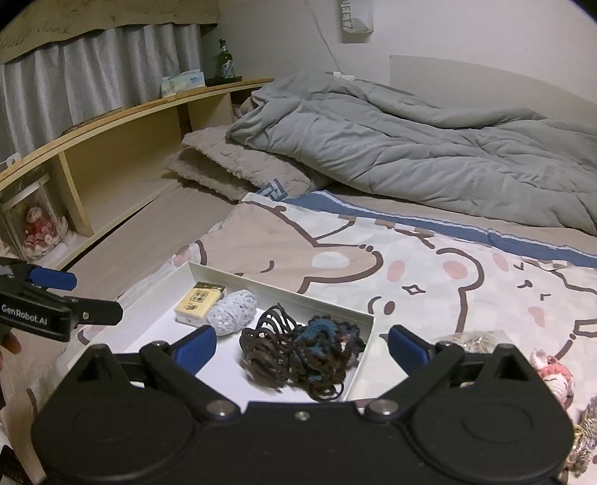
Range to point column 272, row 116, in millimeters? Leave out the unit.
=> 649
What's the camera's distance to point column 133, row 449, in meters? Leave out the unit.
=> 0.036
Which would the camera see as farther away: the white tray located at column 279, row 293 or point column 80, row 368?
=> white tray located at column 279, row 293
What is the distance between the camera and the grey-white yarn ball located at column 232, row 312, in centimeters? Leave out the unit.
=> 34.9
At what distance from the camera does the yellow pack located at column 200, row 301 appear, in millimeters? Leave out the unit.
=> 385
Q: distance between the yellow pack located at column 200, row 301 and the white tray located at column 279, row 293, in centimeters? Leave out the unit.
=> 12.1
